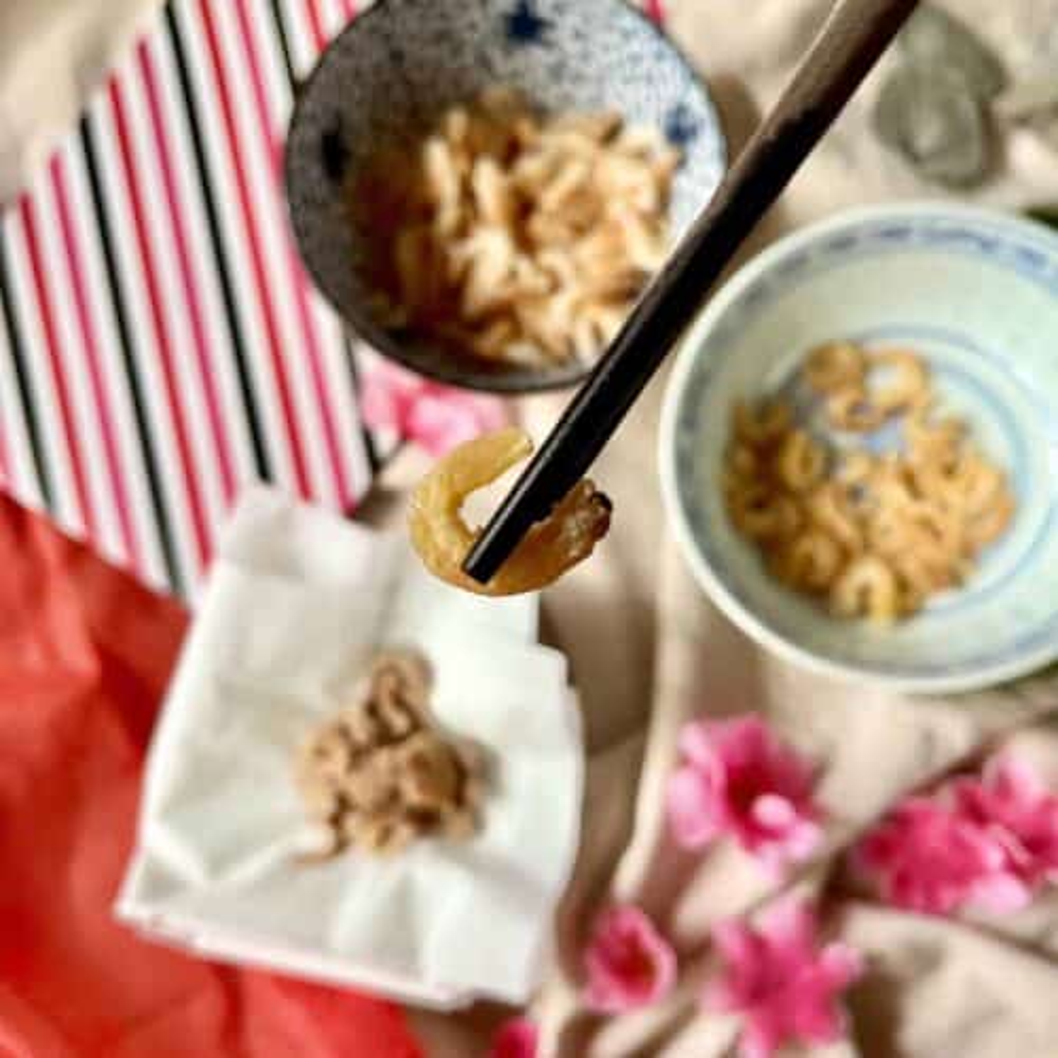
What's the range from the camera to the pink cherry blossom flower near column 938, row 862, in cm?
It's about 59.1 cm away.
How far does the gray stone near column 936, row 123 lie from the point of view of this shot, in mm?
It's 598 mm away.
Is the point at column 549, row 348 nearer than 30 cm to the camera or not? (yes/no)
No.
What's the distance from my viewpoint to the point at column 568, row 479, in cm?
About 39.3 cm from the camera.
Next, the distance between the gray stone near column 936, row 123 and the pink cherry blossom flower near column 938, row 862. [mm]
My estimate is 175 mm.
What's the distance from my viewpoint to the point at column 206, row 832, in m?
It's about 0.591 m away.
